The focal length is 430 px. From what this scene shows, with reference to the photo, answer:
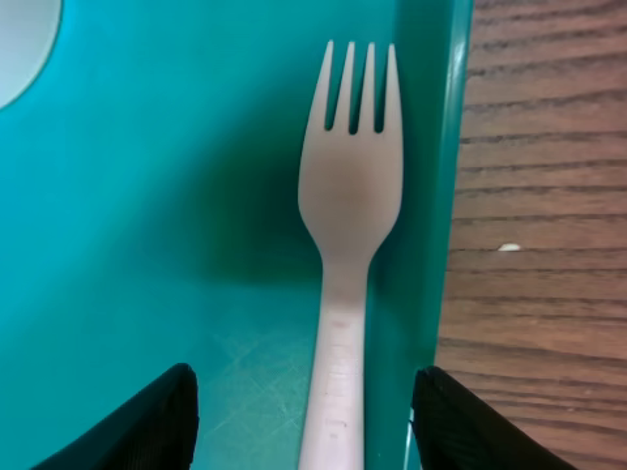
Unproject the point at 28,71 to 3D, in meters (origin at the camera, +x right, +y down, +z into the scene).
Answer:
(-0.079, -0.046, 0.115)

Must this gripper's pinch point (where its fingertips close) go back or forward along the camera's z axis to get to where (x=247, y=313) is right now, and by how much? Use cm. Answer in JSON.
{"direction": "forward", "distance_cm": 3.0}

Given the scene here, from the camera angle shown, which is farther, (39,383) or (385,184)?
(39,383)

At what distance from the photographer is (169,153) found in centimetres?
11.9

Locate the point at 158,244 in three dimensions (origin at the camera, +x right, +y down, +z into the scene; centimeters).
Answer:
(-4.6, 0.3, 12.4)

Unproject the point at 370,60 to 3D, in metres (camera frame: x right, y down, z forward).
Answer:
(0.014, -0.044, 0.106)

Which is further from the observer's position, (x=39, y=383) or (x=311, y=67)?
(x=39, y=383)

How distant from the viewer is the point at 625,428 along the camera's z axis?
124 millimetres

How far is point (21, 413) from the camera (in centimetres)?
13.8

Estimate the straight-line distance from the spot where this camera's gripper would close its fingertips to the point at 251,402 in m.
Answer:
0.04

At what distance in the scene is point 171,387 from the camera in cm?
8.0

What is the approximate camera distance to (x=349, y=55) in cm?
10.6

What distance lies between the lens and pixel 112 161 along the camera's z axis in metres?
0.12

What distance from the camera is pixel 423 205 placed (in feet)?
0.36

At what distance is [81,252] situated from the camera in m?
0.13

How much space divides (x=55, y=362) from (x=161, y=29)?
0.11 m

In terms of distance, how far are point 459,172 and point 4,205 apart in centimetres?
13.4

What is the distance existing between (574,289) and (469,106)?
0.06m

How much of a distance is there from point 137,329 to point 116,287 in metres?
0.01

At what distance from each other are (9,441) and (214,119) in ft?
0.43

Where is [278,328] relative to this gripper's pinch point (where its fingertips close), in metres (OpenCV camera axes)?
(-0.008, -0.007, 0.030)

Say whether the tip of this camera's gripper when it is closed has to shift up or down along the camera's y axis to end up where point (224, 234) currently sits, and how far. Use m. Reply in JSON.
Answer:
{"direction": "up", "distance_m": 0.035}

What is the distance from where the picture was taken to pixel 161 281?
0.413ft

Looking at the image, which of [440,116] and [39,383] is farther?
[39,383]

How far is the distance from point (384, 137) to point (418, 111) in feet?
0.04
